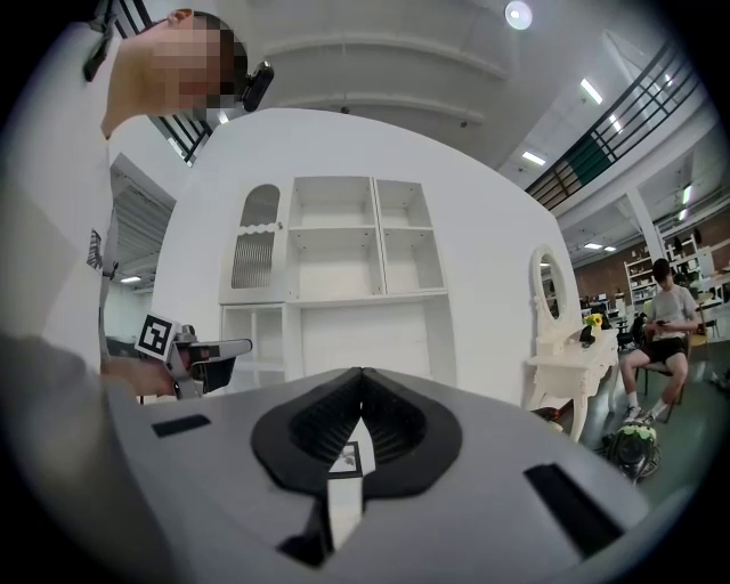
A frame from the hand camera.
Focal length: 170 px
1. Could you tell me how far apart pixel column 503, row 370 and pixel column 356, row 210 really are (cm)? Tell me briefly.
The distance is about 143.6cm.
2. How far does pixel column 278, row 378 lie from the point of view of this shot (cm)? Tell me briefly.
Pixel column 278, row 378 sits about 78.9cm away.
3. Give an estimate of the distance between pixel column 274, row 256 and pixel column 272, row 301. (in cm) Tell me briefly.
That's roughly 18.7cm.
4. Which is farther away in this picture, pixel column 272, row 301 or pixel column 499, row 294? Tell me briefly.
That would be pixel column 499, row 294.
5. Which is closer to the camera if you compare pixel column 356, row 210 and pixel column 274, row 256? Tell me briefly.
Closer: pixel column 274, row 256
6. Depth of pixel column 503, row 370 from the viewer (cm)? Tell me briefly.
Its depth is about 89.8cm.
